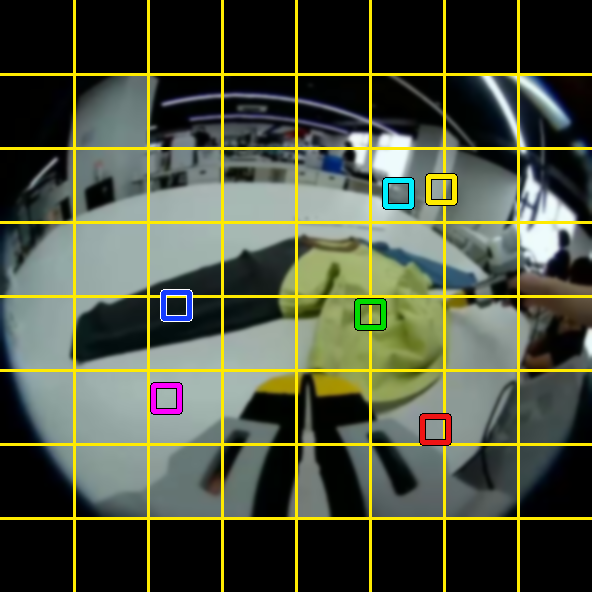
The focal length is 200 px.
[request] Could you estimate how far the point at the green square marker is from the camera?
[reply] 23.6 centimetres.
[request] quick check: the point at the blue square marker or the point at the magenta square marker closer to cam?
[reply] The point at the magenta square marker.
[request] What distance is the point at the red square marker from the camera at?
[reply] 13.2 centimetres.
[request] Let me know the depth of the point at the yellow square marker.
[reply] 304.2 centimetres.
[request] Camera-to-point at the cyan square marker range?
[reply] 243.7 centimetres.
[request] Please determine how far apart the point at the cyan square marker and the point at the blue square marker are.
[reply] 311.1 centimetres.
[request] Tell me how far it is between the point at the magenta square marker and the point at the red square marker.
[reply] 27.5 centimetres.
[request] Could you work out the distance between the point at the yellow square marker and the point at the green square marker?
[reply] 463.3 centimetres.
